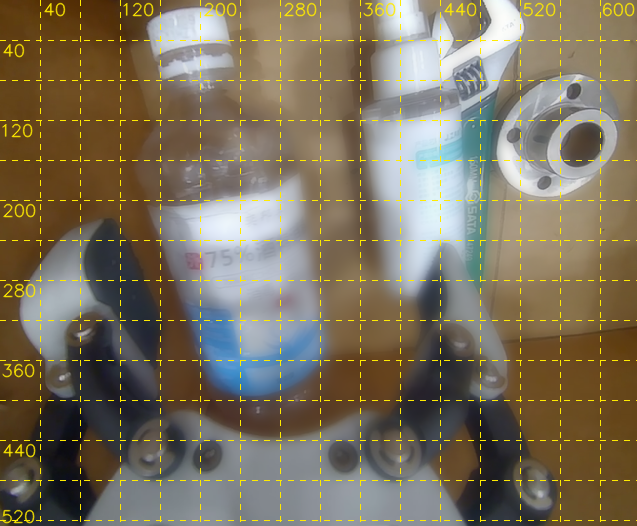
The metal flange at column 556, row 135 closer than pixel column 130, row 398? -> Nope.
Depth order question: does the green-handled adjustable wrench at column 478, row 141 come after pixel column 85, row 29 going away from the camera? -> Yep.
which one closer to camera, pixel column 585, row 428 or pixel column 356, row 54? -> Pixel column 356, row 54.
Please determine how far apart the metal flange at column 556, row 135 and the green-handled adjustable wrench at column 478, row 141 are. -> 3.4 cm.
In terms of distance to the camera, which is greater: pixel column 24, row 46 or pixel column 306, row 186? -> Pixel column 306, row 186.
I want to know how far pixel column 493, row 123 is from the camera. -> 17.2 cm.
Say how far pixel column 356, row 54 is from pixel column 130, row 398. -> 17.0 cm.
